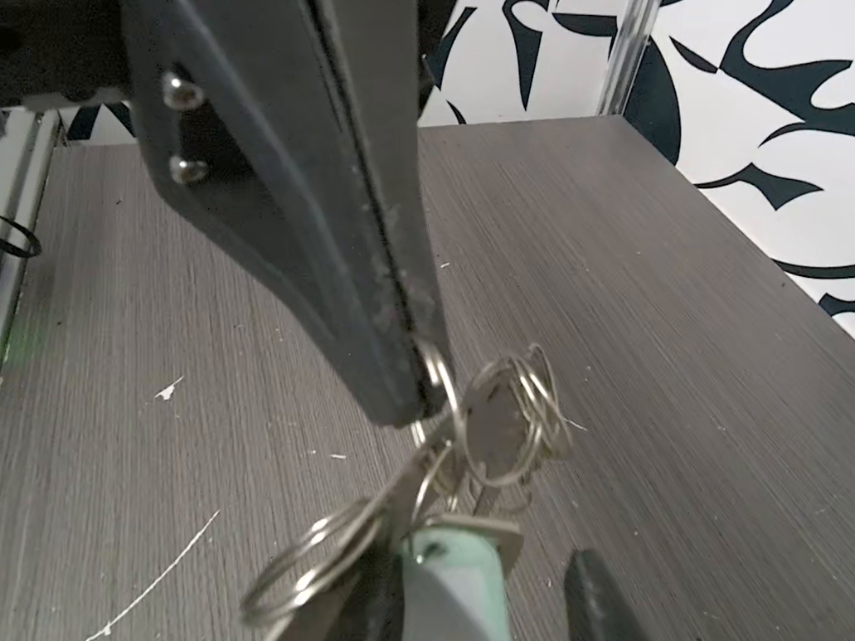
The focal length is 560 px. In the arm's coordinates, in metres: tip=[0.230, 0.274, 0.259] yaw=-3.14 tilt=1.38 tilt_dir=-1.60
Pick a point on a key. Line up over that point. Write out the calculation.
Key: pixel (460, 617)
Going straight down, the gripper lands at: (481, 577)
Error right in the picture ≈ -0.004 m
Error up in the picture ≈ -0.007 m
Picture right, in the arm's axes = (cos(yaw), sin(yaw)) = (cos(-3.14), sin(-3.14)) = (-1.000, -0.002)
Picture up, in the arm's axes = (-sin(yaw), cos(yaw)) = (0.002, -1.000)
Move = error right · picture right + error up · picture up = -0.004 · (-1.000, -0.002) + (-0.007) · (0.002, -1.000) = (0.004, 0.007) m
Target = tip + move = (0.230, 0.274) + (0.004, 0.007) = (0.234, 0.281) m
Length of the move = √(0.004² + 0.007²) = 0.008 m
Lined up before the move (within 0.02 m)? 0.008 < 0.02, so yes
